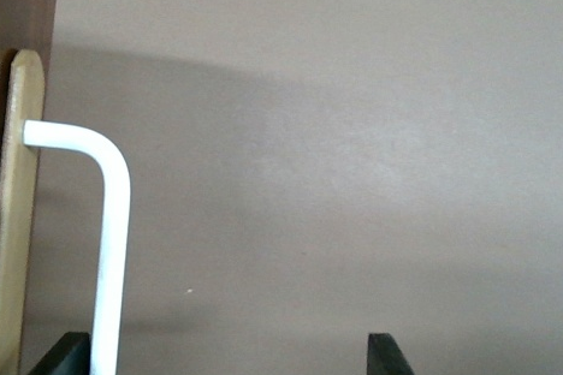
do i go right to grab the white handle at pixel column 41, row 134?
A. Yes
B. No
B
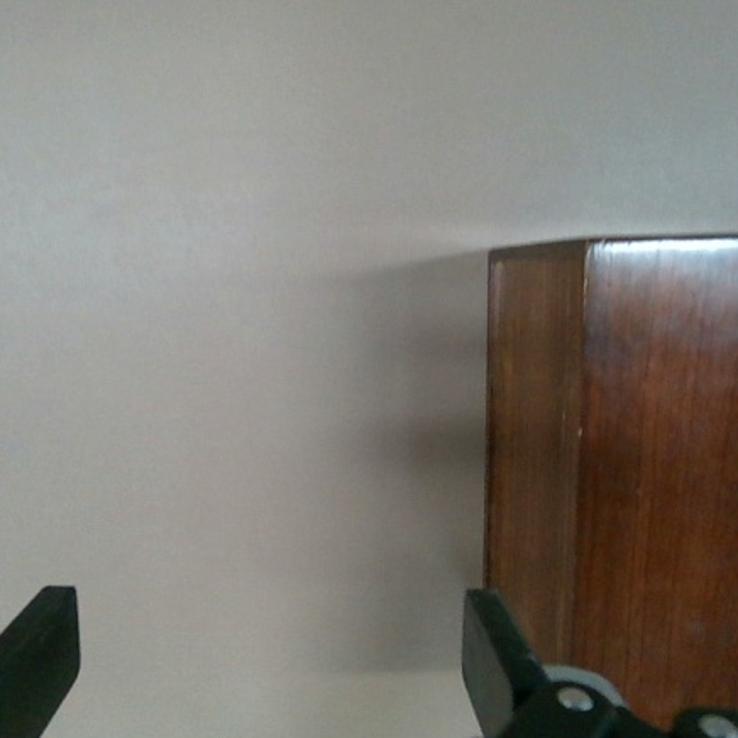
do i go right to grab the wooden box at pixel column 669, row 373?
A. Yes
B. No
A
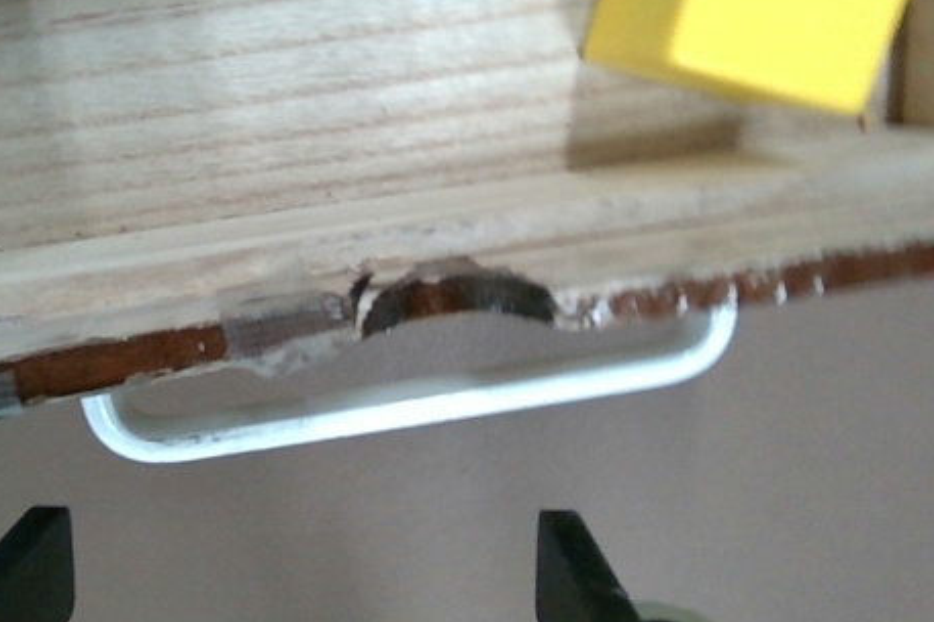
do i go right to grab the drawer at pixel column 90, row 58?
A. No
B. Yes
A
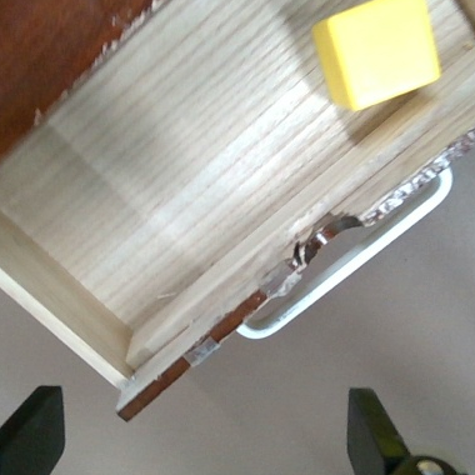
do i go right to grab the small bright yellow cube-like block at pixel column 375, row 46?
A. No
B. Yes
B
